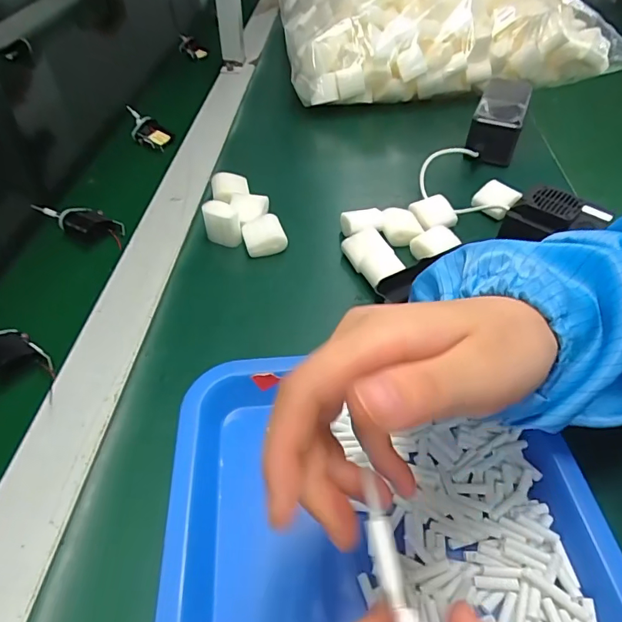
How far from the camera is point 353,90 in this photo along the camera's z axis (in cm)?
61.1

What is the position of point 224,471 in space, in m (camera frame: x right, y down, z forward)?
(-0.052, 0.097, 0.279)

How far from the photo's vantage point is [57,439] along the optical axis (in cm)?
29.1

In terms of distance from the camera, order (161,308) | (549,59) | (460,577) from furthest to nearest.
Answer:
(549,59) > (161,308) > (460,577)

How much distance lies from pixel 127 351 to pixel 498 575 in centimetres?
27.7

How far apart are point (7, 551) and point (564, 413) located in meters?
0.29

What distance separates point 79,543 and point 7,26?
148.8cm

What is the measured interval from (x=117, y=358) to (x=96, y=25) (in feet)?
3.90

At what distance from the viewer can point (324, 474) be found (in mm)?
160

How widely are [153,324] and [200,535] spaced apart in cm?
16.9

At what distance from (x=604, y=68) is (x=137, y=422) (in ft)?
2.44

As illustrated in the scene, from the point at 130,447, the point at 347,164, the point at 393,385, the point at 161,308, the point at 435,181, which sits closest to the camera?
the point at 393,385

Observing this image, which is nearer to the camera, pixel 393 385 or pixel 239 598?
pixel 393 385

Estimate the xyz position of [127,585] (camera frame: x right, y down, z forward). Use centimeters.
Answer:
(-9.9, 14.9, 25.2)

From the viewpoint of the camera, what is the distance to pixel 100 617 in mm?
239

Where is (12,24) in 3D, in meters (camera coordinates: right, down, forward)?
(-0.795, -0.762, 1.236)

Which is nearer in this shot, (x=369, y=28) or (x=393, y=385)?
(x=393, y=385)

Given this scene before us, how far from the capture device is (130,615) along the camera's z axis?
245mm

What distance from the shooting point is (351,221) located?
0.42m

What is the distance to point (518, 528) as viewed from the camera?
249mm

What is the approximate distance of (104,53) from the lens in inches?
49.48

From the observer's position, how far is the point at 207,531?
0.26 meters

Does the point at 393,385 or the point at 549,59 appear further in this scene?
the point at 549,59
